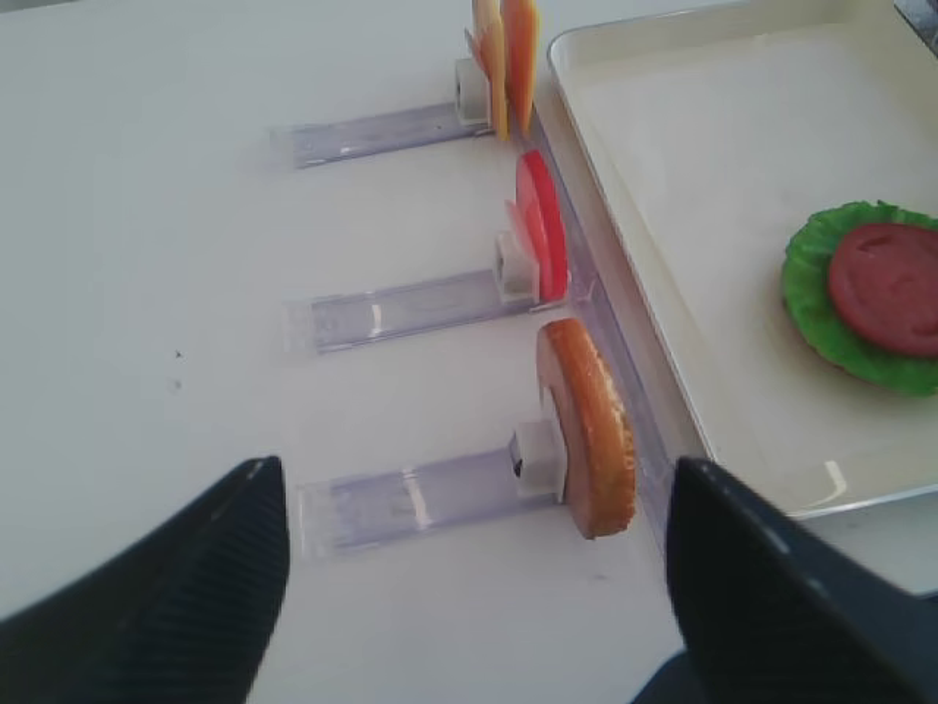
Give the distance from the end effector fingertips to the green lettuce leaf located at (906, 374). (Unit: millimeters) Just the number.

323

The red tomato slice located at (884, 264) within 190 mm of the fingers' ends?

No

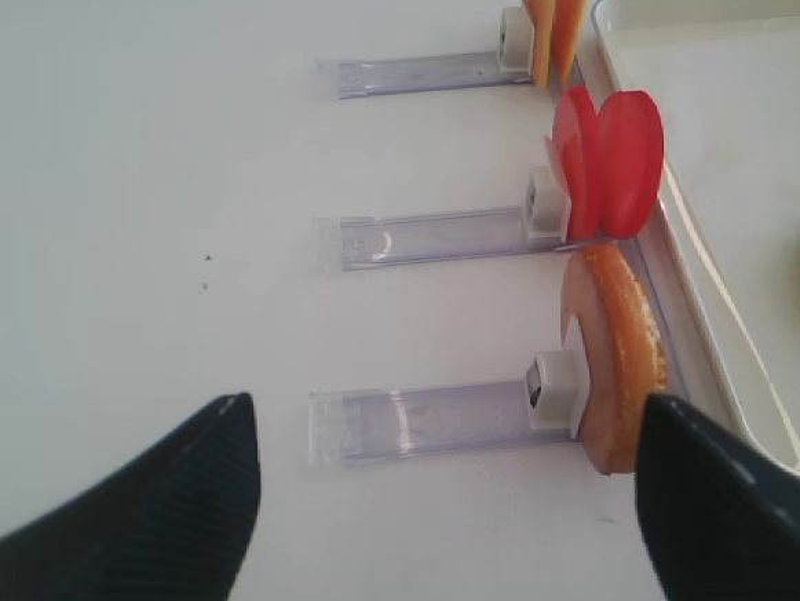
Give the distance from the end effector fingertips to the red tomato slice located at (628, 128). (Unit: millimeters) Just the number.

258

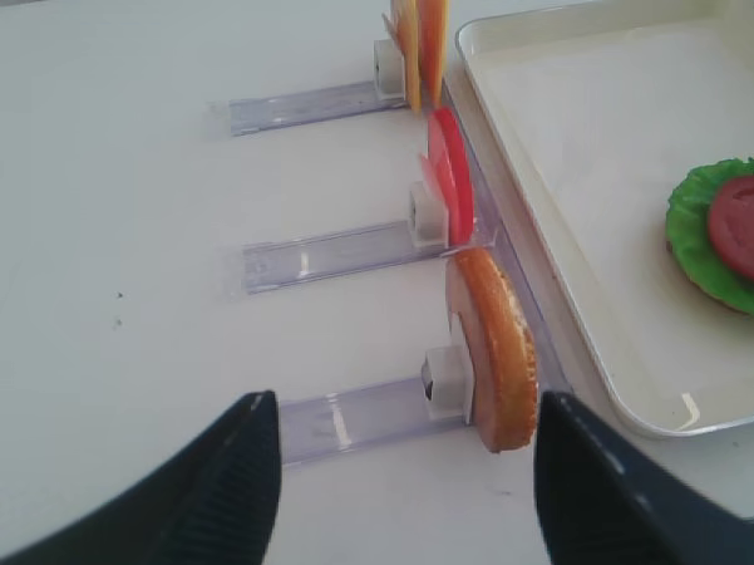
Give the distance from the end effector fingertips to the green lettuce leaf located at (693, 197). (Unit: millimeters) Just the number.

329

